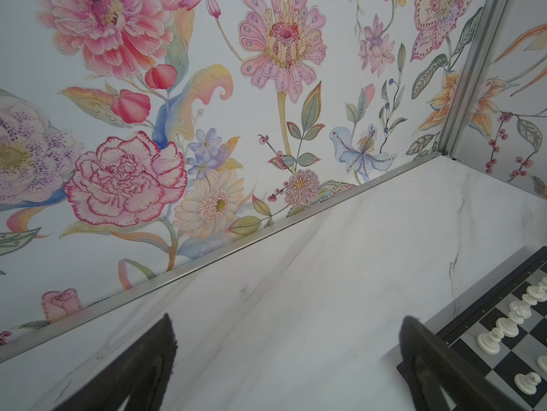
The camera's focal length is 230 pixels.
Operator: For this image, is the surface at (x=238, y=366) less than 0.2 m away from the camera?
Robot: No
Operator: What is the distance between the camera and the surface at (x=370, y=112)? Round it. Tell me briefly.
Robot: From the lens, the surface at (x=370, y=112) is about 0.49 m away.
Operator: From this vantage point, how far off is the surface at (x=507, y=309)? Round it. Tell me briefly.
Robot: The surface at (x=507, y=309) lies at roughly 0.28 m from the camera.
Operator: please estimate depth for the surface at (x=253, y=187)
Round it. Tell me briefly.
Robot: The distance between the lens and the surface at (x=253, y=187) is 0.45 m.
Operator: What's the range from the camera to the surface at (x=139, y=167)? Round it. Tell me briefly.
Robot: Looking through the camera, the surface at (x=139, y=167) is about 0.35 m away.
